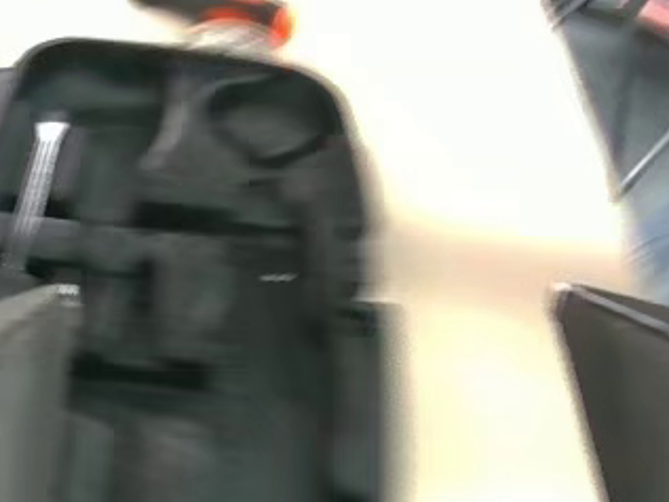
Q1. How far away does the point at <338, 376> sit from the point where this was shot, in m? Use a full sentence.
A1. The camera sees the point at <338, 376> at a depth of 0.252 metres.

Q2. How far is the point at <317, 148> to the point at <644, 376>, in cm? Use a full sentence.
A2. Between the point at <317, 148> and the point at <644, 376>, the distance is 25.3 centimetres.

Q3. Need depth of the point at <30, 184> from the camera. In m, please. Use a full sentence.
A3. Along the camera's viewing axis, the point at <30, 184> is 0.291 metres out.

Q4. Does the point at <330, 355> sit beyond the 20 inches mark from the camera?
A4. nope

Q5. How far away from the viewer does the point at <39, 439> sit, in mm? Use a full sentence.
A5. The range from the camera to the point at <39, 439> is 86 millimetres.

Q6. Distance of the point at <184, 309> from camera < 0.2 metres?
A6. nope

